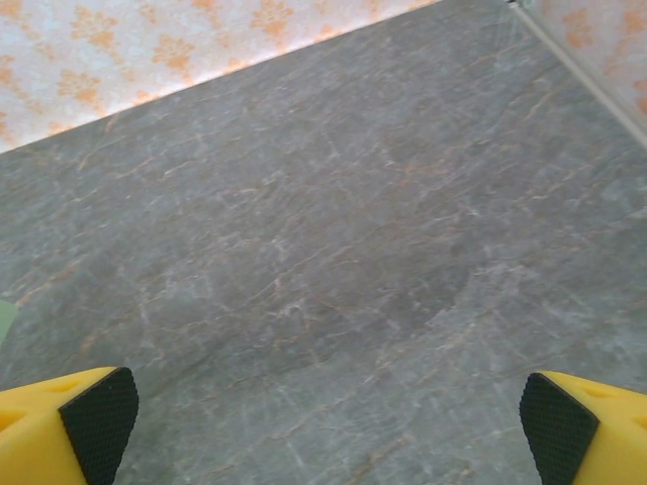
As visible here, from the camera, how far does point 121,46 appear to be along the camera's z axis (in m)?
0.515

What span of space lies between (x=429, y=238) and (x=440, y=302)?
0.062 metres

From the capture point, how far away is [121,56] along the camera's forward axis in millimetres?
524

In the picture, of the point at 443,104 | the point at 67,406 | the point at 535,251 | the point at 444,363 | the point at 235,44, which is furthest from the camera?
the point at 235,44

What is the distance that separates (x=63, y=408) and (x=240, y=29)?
22.25 inches

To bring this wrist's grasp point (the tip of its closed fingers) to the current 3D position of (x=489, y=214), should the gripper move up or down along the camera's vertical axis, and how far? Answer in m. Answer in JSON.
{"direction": "up", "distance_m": 0.058}

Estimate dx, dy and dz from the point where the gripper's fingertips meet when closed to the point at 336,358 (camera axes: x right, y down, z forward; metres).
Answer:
(0.007, 0.063, 0.231)

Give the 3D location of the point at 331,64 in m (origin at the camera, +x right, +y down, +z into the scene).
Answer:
(0.005, -0.230, 0.517)

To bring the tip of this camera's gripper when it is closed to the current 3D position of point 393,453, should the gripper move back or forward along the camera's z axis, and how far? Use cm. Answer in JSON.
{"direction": "forward", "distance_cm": 18.8}

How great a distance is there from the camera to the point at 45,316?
40.5cm

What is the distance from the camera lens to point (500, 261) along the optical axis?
0.337m

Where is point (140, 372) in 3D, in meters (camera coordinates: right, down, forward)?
(-0.169, 0.120, 0.353)

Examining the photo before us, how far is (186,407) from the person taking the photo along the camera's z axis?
0.329 metres

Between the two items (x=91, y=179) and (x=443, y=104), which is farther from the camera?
(x=91, y=179)

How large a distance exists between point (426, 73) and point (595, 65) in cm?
21.4

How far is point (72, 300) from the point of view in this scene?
0.409m

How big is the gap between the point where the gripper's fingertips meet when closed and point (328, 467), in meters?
0.233

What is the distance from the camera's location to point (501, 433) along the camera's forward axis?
0.899ft

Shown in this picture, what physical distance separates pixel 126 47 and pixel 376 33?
0.333 m

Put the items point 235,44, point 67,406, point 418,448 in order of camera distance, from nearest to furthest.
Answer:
point 67,406
point 418,448
point 235,44

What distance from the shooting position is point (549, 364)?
0.290 m

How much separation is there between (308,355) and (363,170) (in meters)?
0.198

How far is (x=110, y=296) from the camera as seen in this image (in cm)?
40.2

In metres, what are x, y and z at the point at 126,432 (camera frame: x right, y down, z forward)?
(-0.047, 0.045, 0.092)

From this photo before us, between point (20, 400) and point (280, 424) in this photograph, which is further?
point (280, 424)

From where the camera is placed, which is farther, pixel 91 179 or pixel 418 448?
pixel 91 179

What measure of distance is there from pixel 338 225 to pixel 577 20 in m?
0.415
